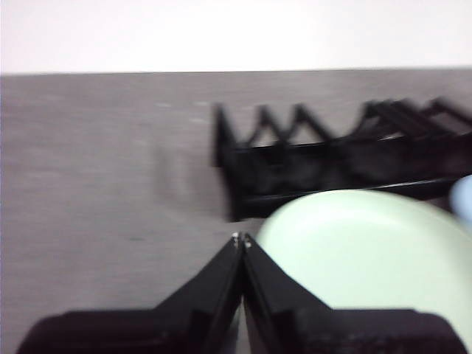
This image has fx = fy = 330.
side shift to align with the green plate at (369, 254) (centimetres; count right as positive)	12
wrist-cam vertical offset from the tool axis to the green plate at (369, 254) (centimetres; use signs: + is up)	-10
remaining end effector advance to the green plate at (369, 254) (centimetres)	15
